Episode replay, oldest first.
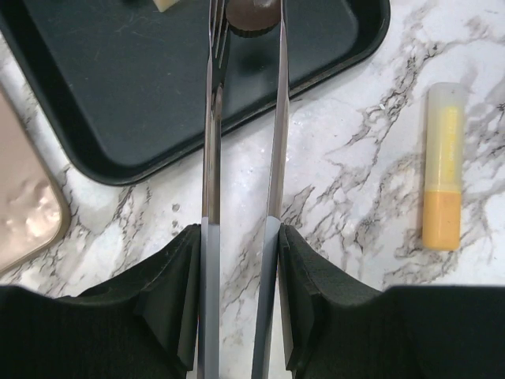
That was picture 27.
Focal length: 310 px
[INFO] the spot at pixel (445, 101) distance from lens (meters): 0.216
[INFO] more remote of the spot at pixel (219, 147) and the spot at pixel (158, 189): spot at pixel (158, 189)
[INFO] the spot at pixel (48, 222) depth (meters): 0.224
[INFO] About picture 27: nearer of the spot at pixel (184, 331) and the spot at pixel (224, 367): spot at pixel (184, 331)
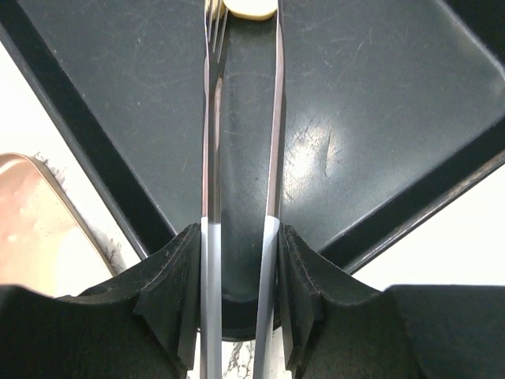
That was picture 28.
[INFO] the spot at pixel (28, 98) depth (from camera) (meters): 0.206
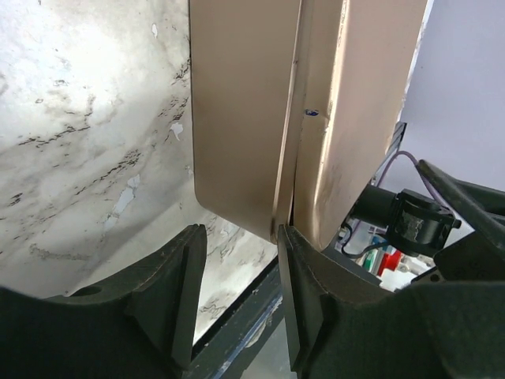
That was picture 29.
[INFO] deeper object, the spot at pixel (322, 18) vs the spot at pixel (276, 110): spot at pixel (276, 110)
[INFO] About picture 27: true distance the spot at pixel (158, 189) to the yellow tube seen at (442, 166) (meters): 0.202
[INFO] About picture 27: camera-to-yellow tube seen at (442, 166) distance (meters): 0.213
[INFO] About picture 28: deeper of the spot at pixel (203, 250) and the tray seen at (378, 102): tray seen at (378, 102)
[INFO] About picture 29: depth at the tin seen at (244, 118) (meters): 0.137
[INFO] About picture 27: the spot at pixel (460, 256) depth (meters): 0.227
